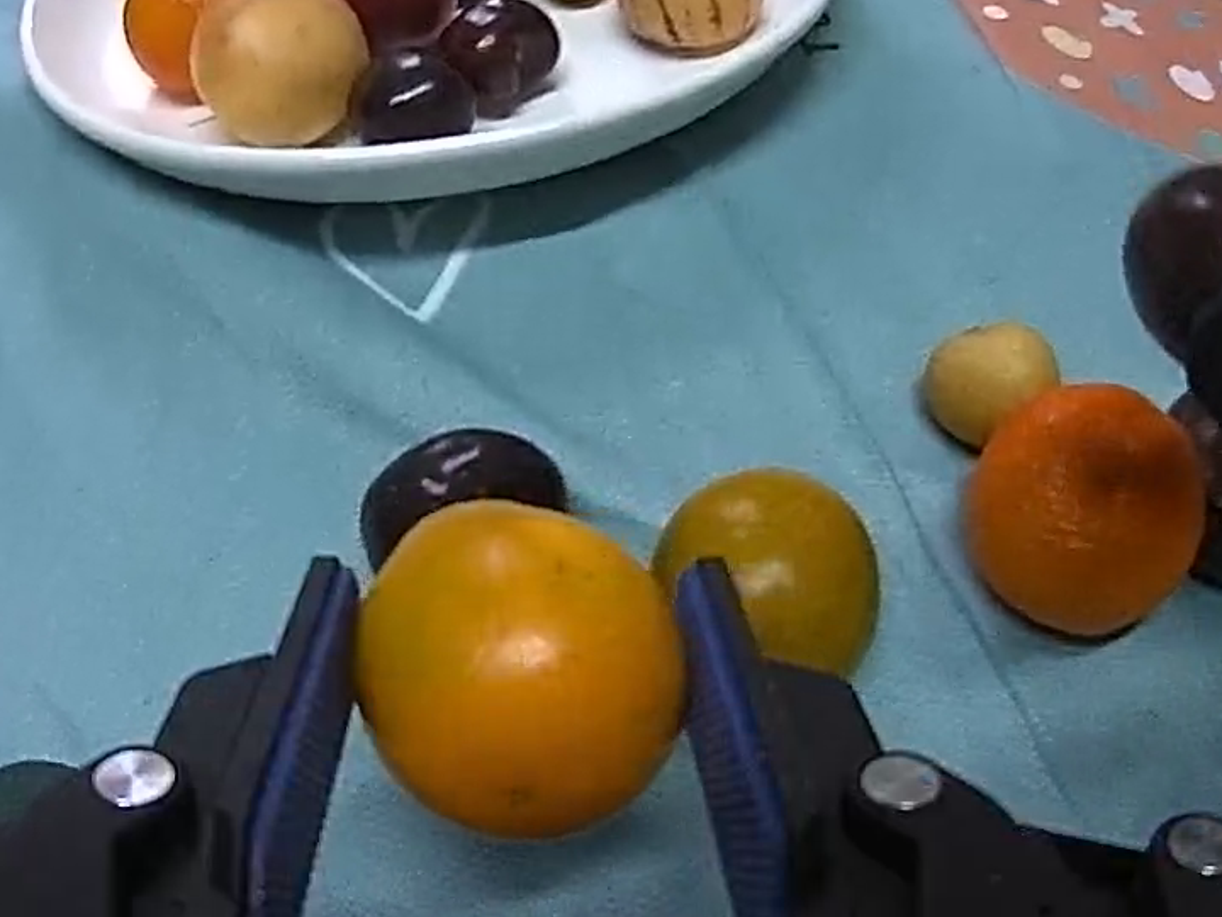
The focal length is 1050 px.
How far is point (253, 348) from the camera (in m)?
0.22
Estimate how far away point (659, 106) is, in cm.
22.5
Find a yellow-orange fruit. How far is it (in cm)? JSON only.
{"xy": [518, 676], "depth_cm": 10.1}
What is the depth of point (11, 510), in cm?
19.5
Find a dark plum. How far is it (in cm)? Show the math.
Pixel: (455, 472)
Opposite edges: (358, 519), (550, 457)
Span in the image = sqrt((550 - 358)^2 + (519 - 457)^2) = 202 px
Physical span: about 3.5 cm
Distance = focal length * physical span / span in the image = 1050 * 3.5 / 202 = 18.2 cm
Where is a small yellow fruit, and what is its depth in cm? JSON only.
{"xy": [990, 379], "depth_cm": 18.6}
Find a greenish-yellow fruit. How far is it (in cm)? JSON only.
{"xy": [778, 557], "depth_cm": 14.7}
